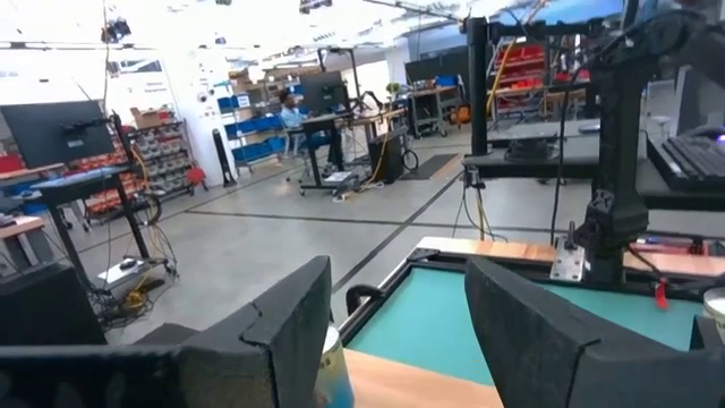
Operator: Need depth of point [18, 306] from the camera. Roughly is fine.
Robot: about 191 cm
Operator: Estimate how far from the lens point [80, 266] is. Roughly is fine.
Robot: about 280 cm
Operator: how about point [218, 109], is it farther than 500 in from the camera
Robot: no
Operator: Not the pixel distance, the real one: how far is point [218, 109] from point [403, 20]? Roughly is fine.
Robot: about 329 cm
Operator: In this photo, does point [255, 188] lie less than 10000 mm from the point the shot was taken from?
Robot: yes
